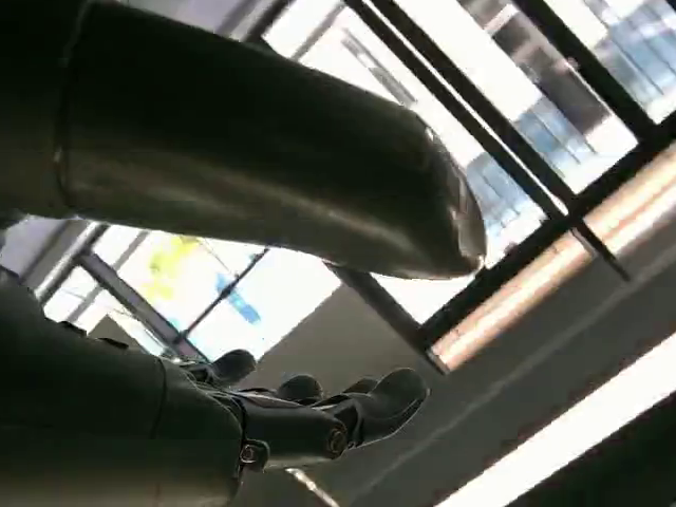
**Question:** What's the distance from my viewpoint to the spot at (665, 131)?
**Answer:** 2.503 m

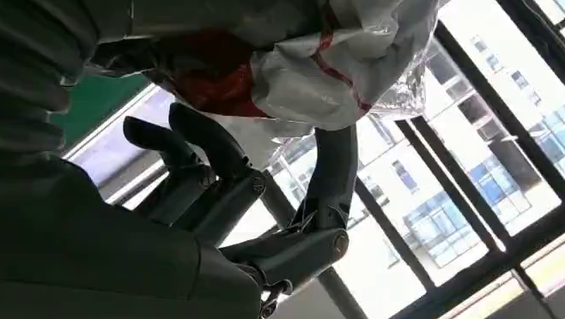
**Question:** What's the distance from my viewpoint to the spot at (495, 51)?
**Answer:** 2.235 m

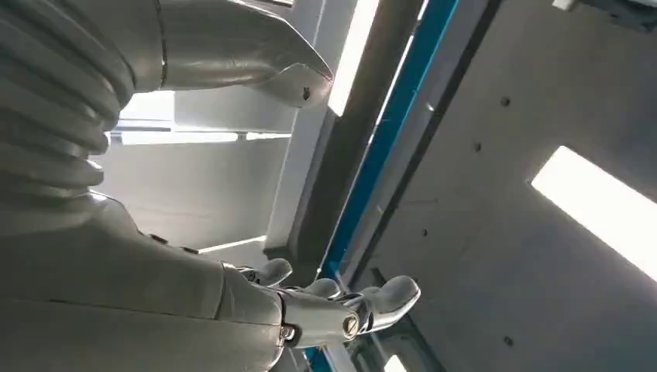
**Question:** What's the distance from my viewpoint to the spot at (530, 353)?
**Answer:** 2.120 m

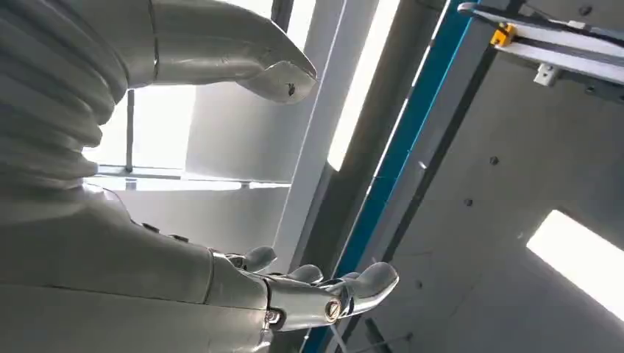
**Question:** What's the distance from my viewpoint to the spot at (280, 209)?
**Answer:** 3.351 m

